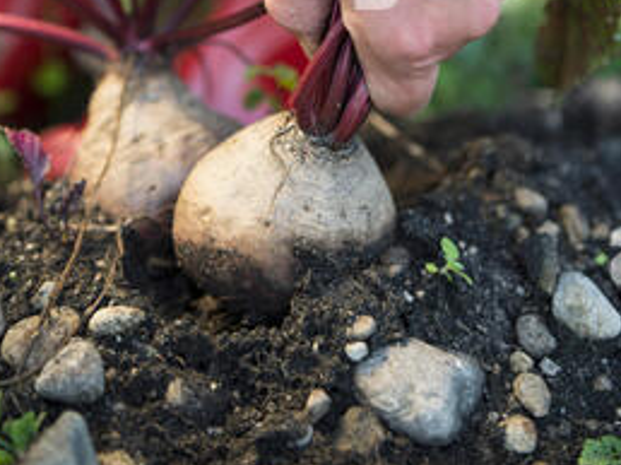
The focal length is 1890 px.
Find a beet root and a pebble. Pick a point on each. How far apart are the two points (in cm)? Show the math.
Beet root: pixel (278, 213), depth ≈ 56.6 cm
Pebble: pixel (422, 389), depth ≈ 53.3 cm
Gap across the image ≈ 6.1 cm
Depth gap = 56.6 - 53.3 = 3.3 cm
Straight-line distance = √(gap across the image² + depth gap²) = √(6.1² + 3.3²) = 6.9 cm
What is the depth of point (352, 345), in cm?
54.2
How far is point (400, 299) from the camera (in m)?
0.557
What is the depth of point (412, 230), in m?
0.582
